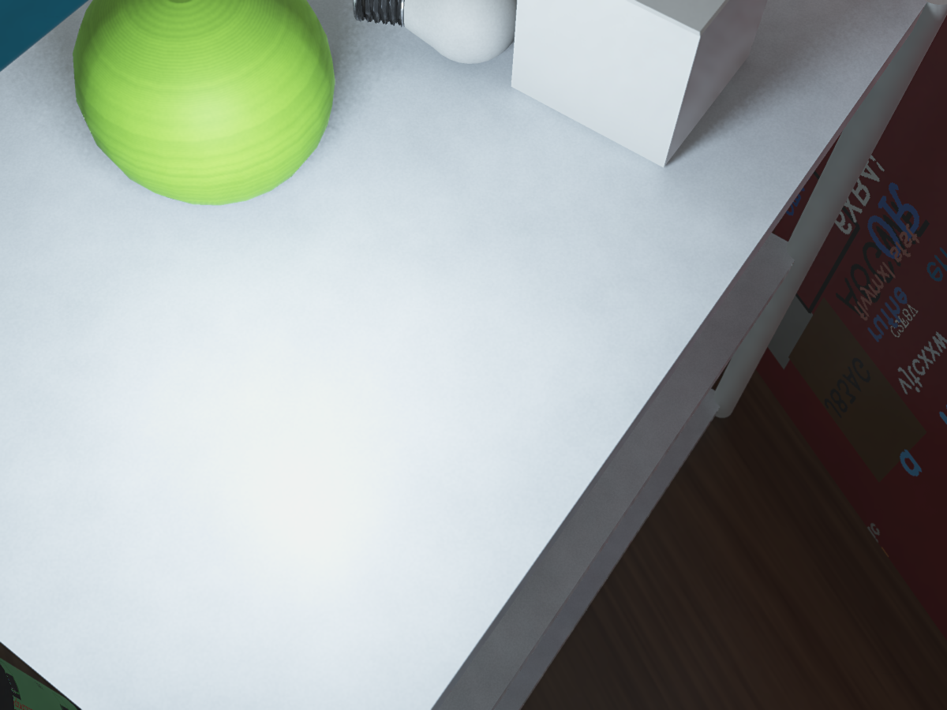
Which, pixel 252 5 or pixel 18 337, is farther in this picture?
pixel 18 337

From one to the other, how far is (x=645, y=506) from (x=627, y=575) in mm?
42

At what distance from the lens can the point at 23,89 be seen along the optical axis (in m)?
0.357

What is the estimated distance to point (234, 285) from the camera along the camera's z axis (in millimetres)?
322

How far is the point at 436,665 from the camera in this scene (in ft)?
0.888

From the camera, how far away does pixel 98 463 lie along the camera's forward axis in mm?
295

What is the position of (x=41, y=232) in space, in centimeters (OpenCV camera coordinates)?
(-13.2, -3.8, 33.0)

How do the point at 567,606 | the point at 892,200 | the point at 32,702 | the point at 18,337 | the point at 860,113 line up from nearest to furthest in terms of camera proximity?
the point at 18,337
the point at 860,113
the point at 32,702
the point at 892,200
the point at 567,606

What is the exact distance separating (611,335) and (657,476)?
13.94 inches

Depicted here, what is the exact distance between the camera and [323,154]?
0.346 meters

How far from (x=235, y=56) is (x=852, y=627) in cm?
50.5

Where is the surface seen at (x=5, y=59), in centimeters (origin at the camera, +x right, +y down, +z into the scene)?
(-72.1, -45.5, 166.1)

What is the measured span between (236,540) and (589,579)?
37.1 cm

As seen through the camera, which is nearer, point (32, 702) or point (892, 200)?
point (32, 702)

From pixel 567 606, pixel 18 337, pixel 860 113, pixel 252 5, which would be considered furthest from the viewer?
pixel 567 606

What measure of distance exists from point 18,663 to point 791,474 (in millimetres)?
470

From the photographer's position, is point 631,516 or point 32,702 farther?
point 631,516

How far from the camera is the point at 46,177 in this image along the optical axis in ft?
1.115

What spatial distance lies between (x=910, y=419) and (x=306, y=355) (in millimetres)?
382

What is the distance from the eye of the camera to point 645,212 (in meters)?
0.338

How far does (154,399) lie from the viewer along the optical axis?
304 millimetres

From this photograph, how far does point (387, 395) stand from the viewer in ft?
1.004

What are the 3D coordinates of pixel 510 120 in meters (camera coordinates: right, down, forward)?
(0.012, -0.077, 0.354)
